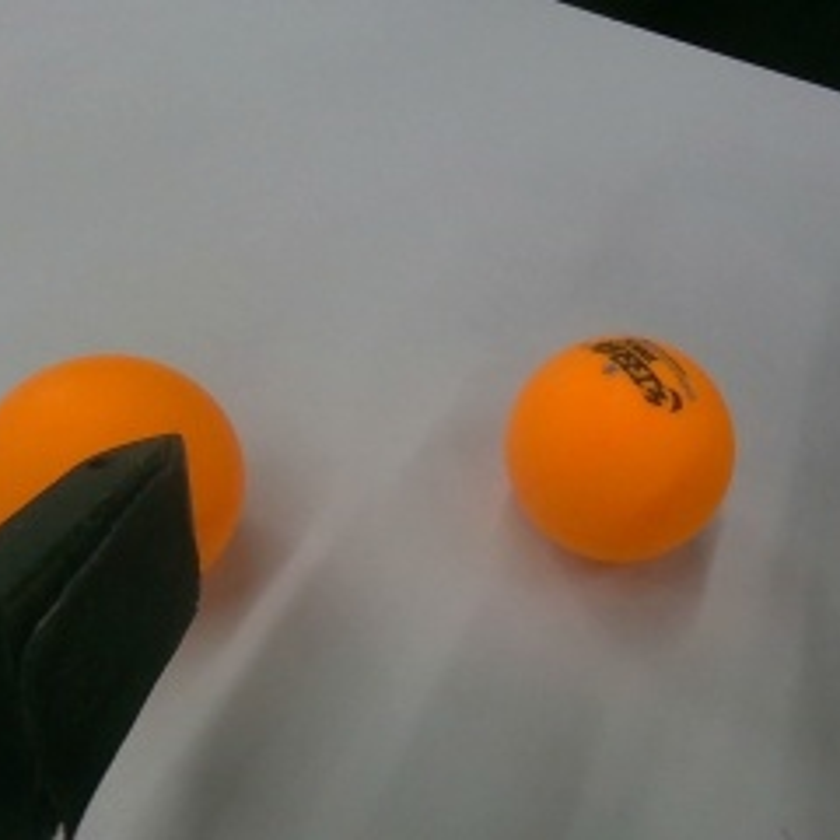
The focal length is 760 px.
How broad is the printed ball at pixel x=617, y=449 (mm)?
37 millimeters
